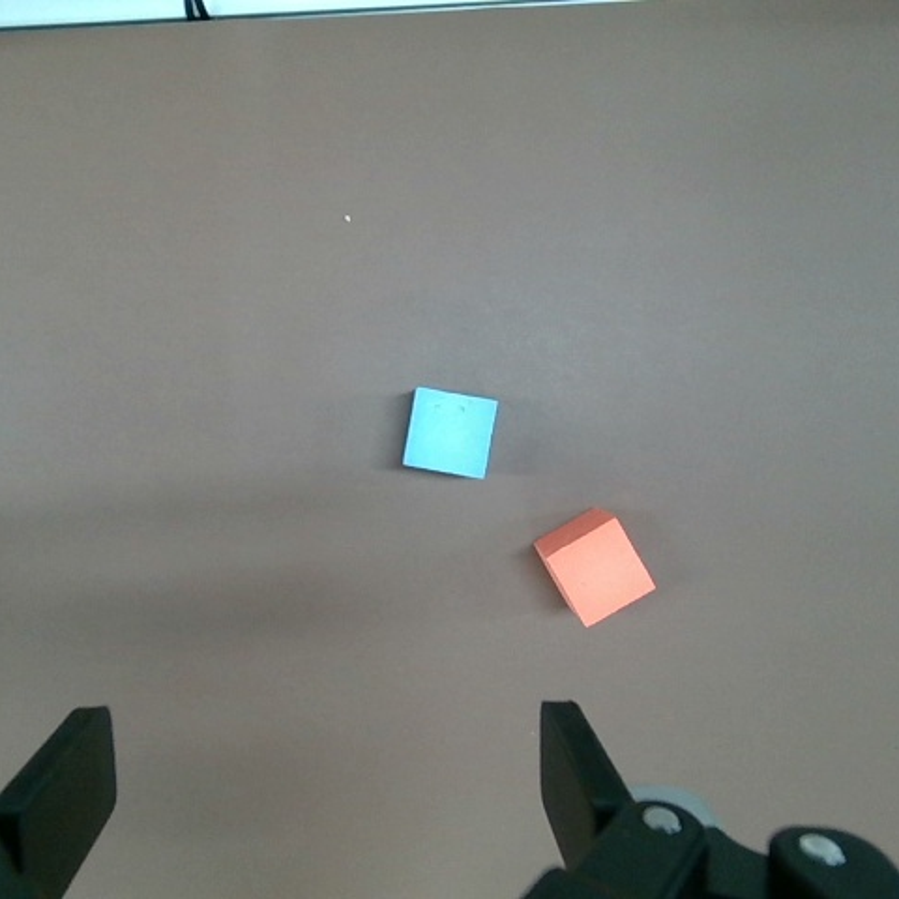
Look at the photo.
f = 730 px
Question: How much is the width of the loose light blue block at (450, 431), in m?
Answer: 0.063 m

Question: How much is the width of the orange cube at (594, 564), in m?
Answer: 0.064 m

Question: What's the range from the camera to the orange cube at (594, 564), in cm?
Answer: 53.9 cm

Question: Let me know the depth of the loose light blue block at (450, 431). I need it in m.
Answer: 0.537 m

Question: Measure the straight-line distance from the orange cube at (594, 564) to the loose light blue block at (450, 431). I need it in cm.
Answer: 14.6 cm

